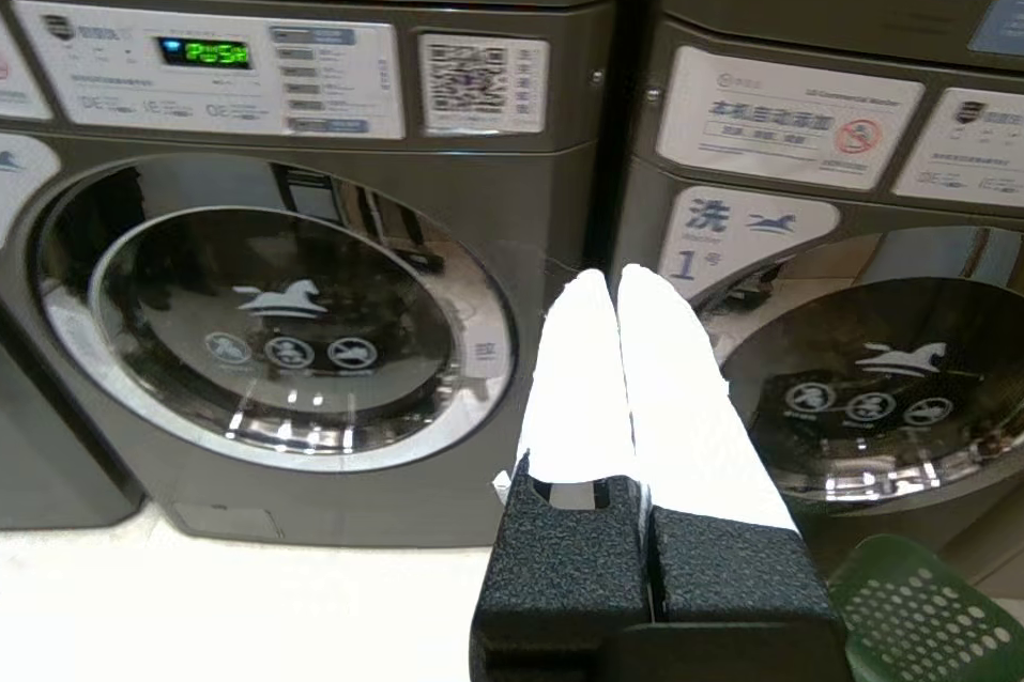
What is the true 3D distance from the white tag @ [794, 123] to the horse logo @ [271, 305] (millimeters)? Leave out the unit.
576

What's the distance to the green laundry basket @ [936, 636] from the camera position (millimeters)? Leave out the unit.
1029

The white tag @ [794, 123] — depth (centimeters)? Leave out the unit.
56.8

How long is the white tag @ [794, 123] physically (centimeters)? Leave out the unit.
19.3

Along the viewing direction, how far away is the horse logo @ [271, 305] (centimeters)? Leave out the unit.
77.9

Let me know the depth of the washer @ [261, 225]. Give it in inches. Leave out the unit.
27.3

